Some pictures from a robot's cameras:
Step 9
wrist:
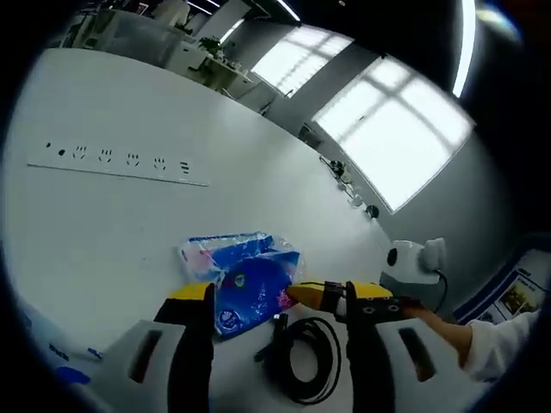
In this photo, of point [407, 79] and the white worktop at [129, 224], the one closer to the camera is the white worktop at [129, 224].
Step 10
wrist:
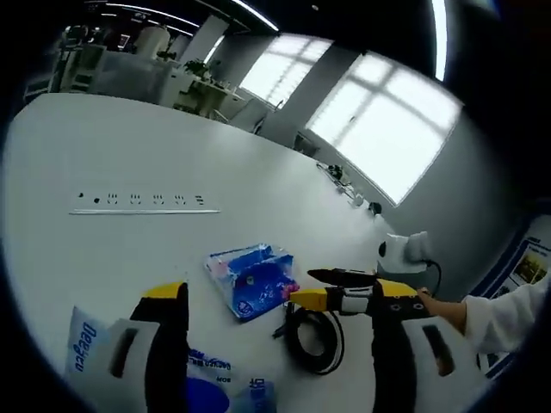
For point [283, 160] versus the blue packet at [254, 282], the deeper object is point [283, 160].
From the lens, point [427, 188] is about 5.2 feet away.
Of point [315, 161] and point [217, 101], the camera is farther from point [217, 101].
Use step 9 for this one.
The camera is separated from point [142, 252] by 0.4 feet.
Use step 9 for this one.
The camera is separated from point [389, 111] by 6.1 feet.
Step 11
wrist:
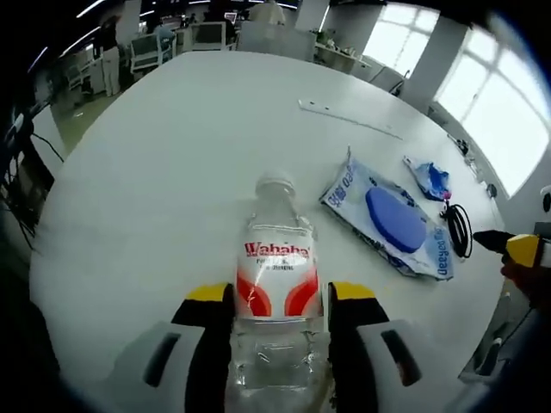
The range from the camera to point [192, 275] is 0.4 feet.
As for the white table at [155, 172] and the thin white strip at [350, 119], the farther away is the thin white strip.
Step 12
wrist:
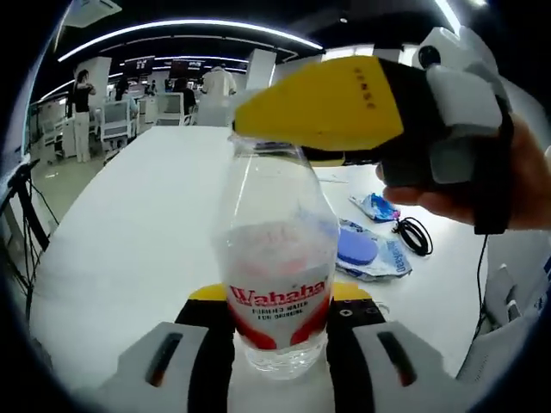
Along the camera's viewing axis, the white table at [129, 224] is 0.7 feet out.
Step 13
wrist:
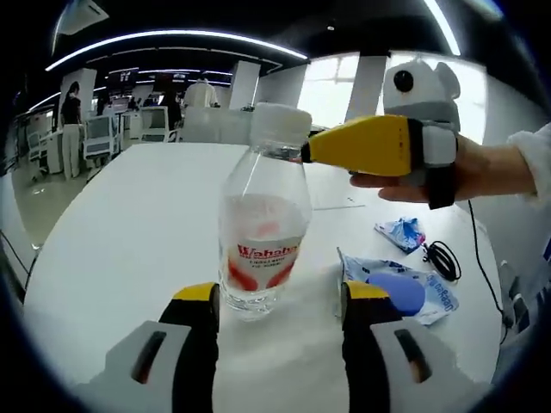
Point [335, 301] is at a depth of 0.6 feet.
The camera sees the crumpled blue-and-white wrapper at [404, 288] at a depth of 0.6 feet.
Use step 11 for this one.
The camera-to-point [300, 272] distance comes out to 0.3 feet.
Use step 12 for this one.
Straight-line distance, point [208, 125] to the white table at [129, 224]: 3.1 feet.
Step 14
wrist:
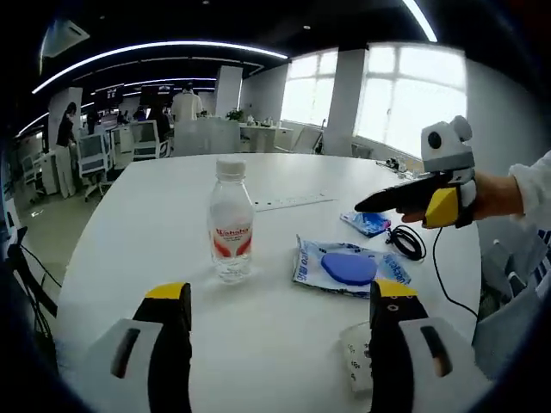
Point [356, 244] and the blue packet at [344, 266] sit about 0.3 feet from each other.
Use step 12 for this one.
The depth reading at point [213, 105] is 3.1 feet.
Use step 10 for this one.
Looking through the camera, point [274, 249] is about 1.0 feet away.
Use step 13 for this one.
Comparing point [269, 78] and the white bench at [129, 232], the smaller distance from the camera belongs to the white bench at [129, 232].
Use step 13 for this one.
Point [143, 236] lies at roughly 0.7 feet from the camera.
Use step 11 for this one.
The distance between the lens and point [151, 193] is 0.5 feet.
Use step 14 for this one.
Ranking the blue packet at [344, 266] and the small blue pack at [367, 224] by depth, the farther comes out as the small blue pack.
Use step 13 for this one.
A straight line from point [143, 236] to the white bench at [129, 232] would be 0.1 feet long.
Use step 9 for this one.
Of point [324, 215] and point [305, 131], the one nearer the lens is point [324, 215].
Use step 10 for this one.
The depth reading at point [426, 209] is 5.2 feet.
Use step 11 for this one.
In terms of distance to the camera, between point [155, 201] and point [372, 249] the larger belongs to point [372, 249].
